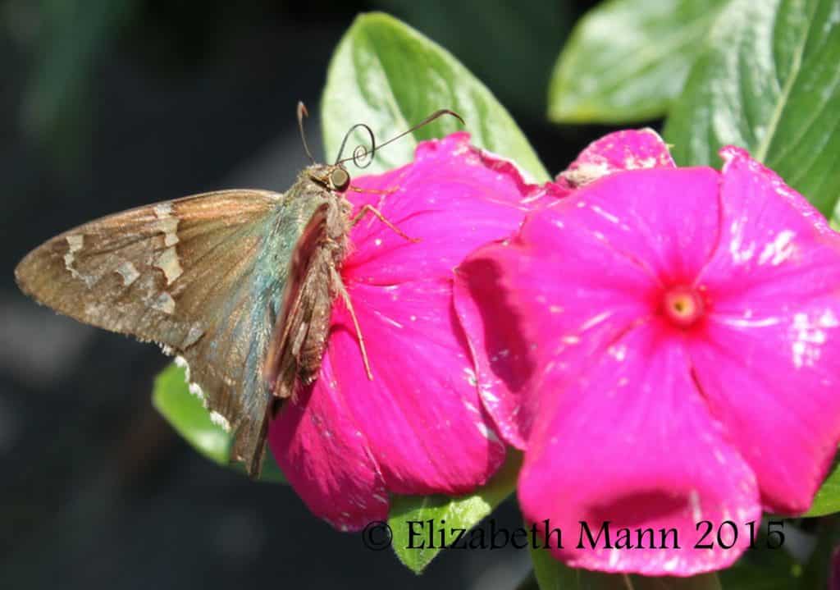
If you measured straight from the butterfly at (220, 284) to the pink flower at (404, 345) with a ruler, what would you get? Roughly is fine.
approx. 20 mm

In this image, which is closer: the surface at (599, 363) or the green leaf at (408, 95)?
the surface at (599, 363)

In this picture, how far from the camera is the butterfly at (220, 284)? Roughly is fine.
approx. 118 mm

Camera distance of the pink flower at (404, 345)? Roughly is fine.
approx. 104 mm

Measure the straight-line distance from the surface at (672, 346) to the surface at (608, 94). Roughly is fine.
approx. 69 mm

